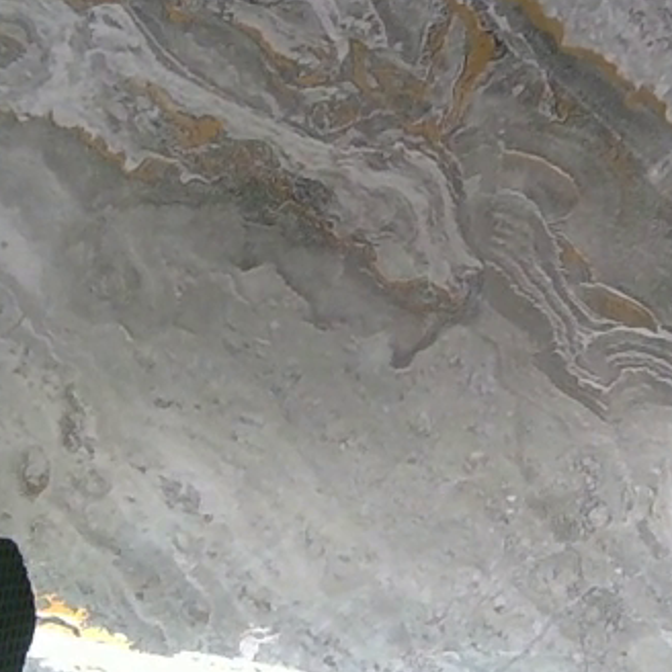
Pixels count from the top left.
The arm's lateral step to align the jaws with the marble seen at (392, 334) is four millimetres to the left.
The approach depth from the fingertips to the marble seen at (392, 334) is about fifty-five millimetres.
